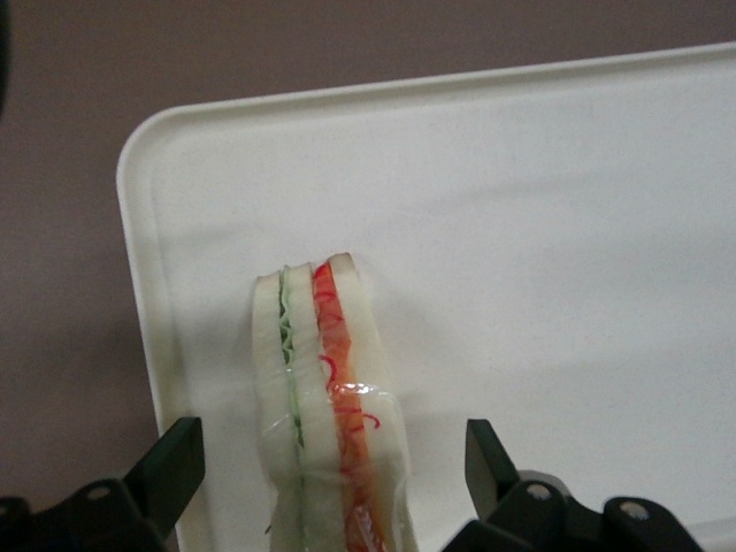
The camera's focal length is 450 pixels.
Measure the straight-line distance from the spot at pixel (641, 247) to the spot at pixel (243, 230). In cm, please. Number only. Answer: 20.3
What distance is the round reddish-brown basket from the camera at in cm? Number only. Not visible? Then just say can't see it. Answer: can't see it
